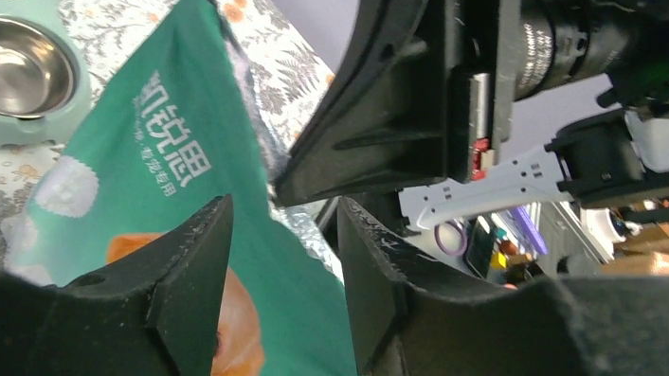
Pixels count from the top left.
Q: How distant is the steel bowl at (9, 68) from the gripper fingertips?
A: Roughly 44.6 centimetres.
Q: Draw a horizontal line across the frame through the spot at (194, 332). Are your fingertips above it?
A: Yes.
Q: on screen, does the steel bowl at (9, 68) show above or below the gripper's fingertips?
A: Above.
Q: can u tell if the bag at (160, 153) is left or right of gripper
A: Left.
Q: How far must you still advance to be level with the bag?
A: Roughly 4.5 centimetres.
